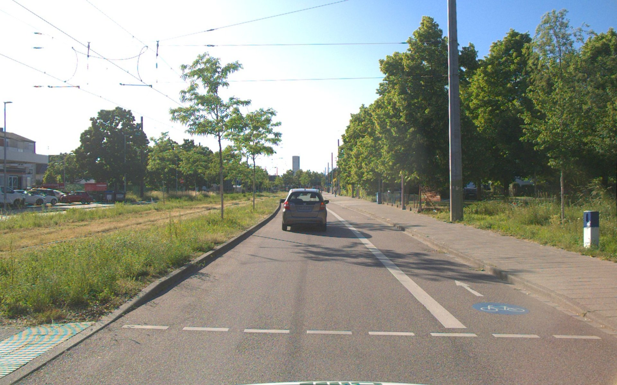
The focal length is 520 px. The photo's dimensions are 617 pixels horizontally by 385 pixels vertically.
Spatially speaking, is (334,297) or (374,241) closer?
(334,297)

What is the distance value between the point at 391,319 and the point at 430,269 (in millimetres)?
4628

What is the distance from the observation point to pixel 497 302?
24.5 ft

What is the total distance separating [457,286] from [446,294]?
727 mm

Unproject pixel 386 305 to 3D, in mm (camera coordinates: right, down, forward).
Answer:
(1000, 1521, 7129)

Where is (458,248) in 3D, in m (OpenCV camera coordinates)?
(3.75, 1.47, 13.44)

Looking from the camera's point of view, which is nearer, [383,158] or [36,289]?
[36,289]

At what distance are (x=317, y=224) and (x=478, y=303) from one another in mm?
10927

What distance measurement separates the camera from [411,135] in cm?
2815

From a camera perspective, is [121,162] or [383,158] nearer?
[383,158]

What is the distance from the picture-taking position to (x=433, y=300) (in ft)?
24.8

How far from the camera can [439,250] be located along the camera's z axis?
14280 mm

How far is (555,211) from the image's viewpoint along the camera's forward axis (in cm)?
2018

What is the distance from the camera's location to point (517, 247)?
43.2 ft

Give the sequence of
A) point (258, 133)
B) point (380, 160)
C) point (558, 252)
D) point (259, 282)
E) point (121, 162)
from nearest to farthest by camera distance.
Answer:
point (259, 282) < point (558, 252) < point (258, 133) < point (380, 160) < point (121, 162)

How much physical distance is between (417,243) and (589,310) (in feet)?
29.4

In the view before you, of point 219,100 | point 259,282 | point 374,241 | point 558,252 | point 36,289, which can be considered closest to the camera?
point 36,289

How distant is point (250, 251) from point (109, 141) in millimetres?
64063

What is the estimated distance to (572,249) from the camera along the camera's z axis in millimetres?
12293

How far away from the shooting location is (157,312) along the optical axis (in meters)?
6.47

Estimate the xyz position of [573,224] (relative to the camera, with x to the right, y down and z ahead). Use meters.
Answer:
(7.80, 1.01, 15.57)

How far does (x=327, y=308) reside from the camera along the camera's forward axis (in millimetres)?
7029

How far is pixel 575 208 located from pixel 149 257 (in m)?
17.6
